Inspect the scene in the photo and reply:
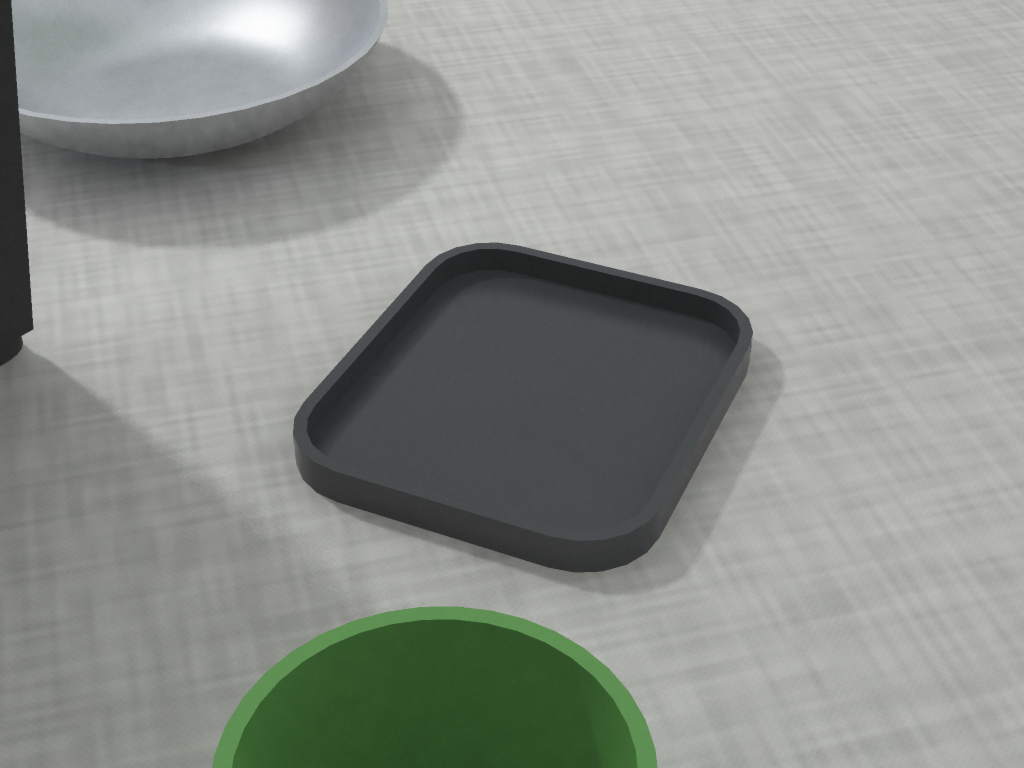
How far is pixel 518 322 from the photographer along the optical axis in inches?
19.28

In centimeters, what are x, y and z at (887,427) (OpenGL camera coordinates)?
(11.0, -1.3, -45.3)

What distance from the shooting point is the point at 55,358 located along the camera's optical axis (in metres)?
0.48

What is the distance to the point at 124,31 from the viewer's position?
25.42 inches

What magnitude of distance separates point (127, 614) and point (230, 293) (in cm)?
14.5

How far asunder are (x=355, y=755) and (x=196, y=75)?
417mm

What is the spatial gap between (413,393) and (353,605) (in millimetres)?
85

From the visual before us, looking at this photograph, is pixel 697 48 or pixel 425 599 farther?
pixel 697 48

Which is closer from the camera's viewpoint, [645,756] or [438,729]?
[645,756]

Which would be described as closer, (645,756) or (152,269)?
(645,756)

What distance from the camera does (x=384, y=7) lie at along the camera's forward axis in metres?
0.60

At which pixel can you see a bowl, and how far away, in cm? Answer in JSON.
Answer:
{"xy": [182, 69], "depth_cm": 62.9}

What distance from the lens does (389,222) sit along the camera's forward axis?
0.54 metres

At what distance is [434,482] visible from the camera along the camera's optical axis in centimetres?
42.9

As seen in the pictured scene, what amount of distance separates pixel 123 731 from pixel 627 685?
12.0 centimetres

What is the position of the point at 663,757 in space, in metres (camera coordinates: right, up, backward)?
(0.035, -0.086, -0.357)

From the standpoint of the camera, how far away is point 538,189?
0.56 meters

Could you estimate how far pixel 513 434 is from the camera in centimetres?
44.6
